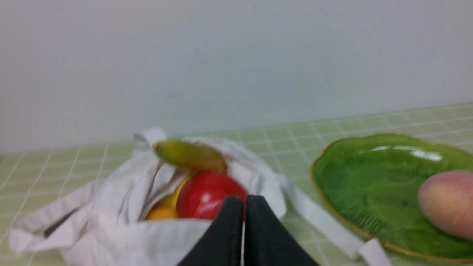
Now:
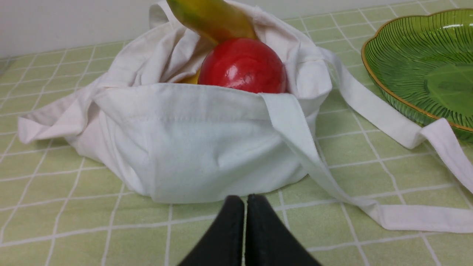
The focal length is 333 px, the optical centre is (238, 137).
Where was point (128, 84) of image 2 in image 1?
[118, 211]
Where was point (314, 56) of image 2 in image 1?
[272, 182]
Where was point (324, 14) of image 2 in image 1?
[283, 125]
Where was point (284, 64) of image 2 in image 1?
[248, 191]
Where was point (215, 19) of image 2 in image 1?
[193, 157]
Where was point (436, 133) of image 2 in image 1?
[370, 254]
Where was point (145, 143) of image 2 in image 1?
out of view
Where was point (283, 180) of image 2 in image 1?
out of view
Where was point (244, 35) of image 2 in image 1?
[216, 164]
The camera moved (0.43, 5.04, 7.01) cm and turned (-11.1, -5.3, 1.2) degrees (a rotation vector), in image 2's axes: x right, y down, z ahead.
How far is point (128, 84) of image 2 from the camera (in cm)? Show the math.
Same point in image 1: (118, 211)
Lens distortion: small
Corrected for the turn = (118, 211) rotated by (11.1, 5.3, -1.2) degrees = (155, 146)
Shift in y = 146 - 84 = 62 px
Pixels from centre = 146 - 137 = 9 px
Depth = (focal length * move down - pixels from centre * move ahead) / shift = (333 * 5.04 - 9 * 7.01) / 62 = (1678.32 - 63.09) / 62 = 1615.23 / 62 = 26.1 cm
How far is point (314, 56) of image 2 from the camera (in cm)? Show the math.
Same point in image 1: (272, 182)
Lens distortion: small
Corrected for the turn = (272, 182) rotated by (11.1, 5.3, -1.2) degrees = (304, 116)
Shift in y = 116 - 56 = 60 px
Pixels from centre = 116 - 137 = -21 px
Depth = (focal length * move down - pixels from centre * move ahead) / shift = (333 * 5.04 - (-21) * 7.01) / 60 = (1678.32 - (-147.21)) / 60 = 1825.53 / 60 = 30.4 cm
